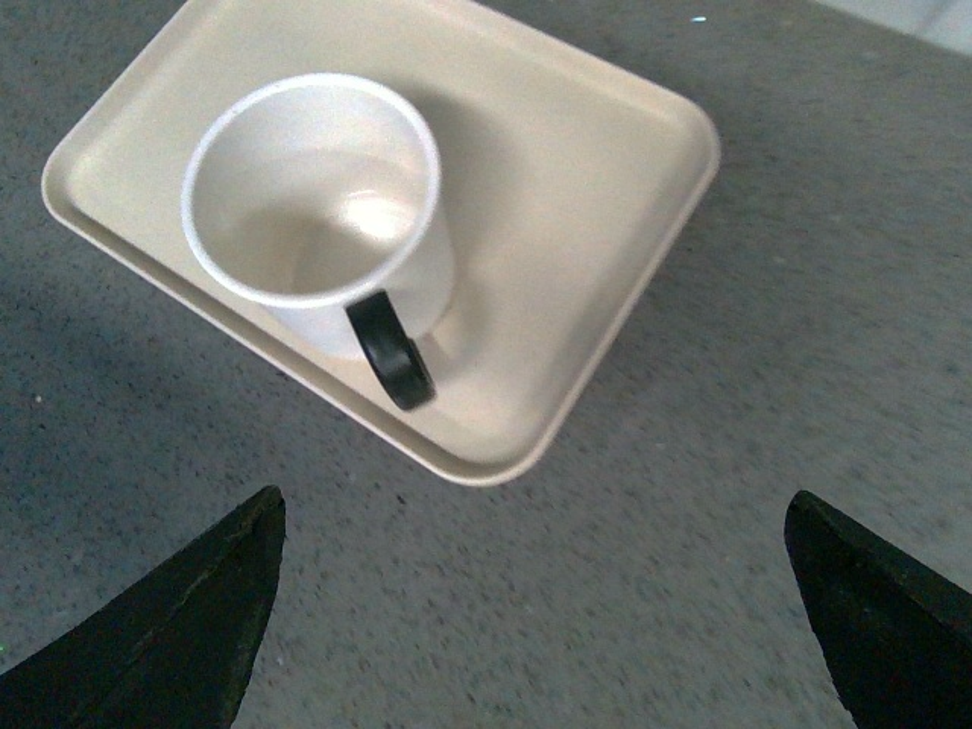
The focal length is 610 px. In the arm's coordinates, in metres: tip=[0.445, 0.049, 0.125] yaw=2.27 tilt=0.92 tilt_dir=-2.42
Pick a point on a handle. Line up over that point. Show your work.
Handle: pixel (392, 356)
Spot straight below the gripper: (511, 576)
Gap right in the picture ≈ -0.043 m
Gap up in the picture ≈ 0.067 m
Picture right, in the arm's axes = (cos(yaw), sin(yaw)) = (cos(2.27), sin(2.27)) = (-0.644, 0.765)
Picture up, in the arm's axes = (-sin(yaw), cos(yaw)) = (-0.765, -0.644)
Move = gap right × picture right + gap up × picture up = -0.043 × (-0.644, 0.765) + 0.067 × (-0.765, -0.644) = (-0.024, -0.076) m
Goal = tip + move = (0.445, 0.049) + (-0.024, -0.076) = (0.421, -0.027) m
Length of the move = √((-0.024)² + (-0.076)²) = 0.080 m
Lined up before the move (within 0.02 m)? 0.080 ≥ 0.02, so no
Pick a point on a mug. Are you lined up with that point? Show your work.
Mug: pixel (312, 211)
Spot straight below the gripper: (511, 576)
Gap right in the picture ≈ -0.097 m
Gap up in the picture ≈ 0.166 m
Picture right, in the arm's axes = (cos(yaw), sin(yaw)) = (cos(2.27), sin(2.27)) = (-0.644, 0.765)
Picture up, in the arm's axes = (-sin(yaw), cos(yaw)) = (-0.765, -0.644)
Move = gap right × picture right + gap up × picture up = -0.097 × (-0.644, 0.765) + 0.166 × (-0.765, -0.644) = (-0.065, -0.181) m
Goal = tip + move = (0.445, 0.049) + (-0.065, -0.181) = (0.380, -0.132) m
Length of the move = √((-0.065)² + (-0.181)²) = 0.192 m
Lined up (within 0.02 m)? 0.192 ≥ 0.02, so no
